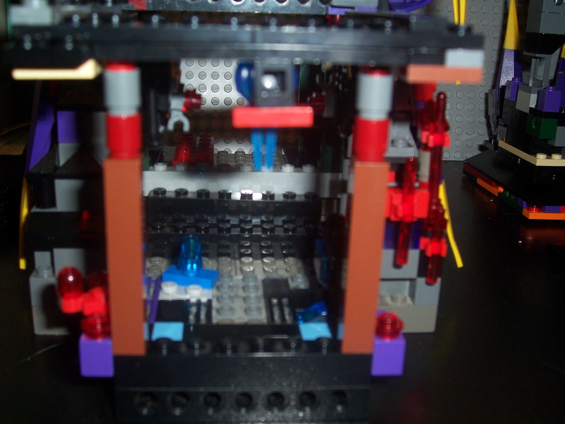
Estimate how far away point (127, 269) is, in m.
0.158
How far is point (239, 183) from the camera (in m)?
0.259
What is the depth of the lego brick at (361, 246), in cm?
16.7
